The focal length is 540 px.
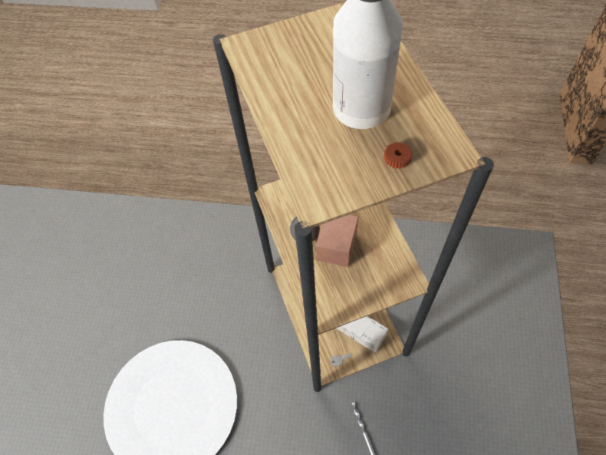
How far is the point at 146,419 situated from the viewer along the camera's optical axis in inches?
39.68

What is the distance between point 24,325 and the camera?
1.115 meters

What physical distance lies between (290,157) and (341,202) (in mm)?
71

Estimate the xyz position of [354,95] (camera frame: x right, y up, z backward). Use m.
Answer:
(0.048, 0.123, -0.502)

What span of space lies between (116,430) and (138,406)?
0.054m

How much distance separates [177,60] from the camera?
253.4cm

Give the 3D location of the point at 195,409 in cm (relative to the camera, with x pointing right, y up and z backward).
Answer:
(-20.1, -34.2, -101.3)

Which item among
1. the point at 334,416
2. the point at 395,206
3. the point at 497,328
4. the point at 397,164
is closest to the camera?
the point at 397,164

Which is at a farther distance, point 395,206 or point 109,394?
point 395,206

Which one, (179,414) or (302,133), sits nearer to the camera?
(302,133)

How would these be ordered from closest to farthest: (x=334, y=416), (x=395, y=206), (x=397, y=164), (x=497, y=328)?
(x=397, y=164) < (x=334, y=416) < (x=497, y=328) < (x=395, y=206)

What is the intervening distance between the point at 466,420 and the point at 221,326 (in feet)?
1.647

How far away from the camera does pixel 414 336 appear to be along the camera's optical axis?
941mm

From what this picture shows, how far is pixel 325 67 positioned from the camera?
23.01 inches

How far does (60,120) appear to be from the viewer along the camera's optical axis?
2.382 meters

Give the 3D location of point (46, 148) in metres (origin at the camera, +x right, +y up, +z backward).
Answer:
(-1.100, 0.339, -2.308)

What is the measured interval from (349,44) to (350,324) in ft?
2.234

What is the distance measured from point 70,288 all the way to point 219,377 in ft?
1.282

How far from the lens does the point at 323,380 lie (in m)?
1.027

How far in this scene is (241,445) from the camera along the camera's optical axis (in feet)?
3.221

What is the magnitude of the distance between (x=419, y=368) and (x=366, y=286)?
1.103ft

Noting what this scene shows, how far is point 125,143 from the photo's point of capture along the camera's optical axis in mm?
2301

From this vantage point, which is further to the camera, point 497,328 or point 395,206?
point 395,206
